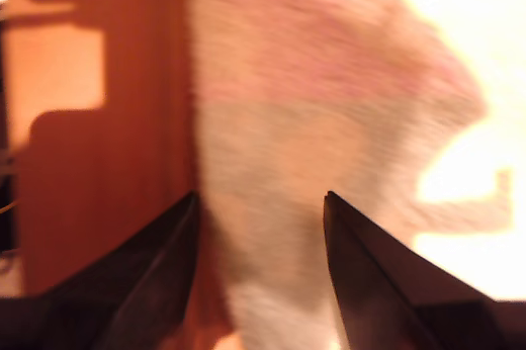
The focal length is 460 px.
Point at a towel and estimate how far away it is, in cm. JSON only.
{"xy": [329, 68], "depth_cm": 14.5}
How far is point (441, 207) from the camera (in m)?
0.149
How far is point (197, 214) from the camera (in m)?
0.124
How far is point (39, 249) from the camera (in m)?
0.140
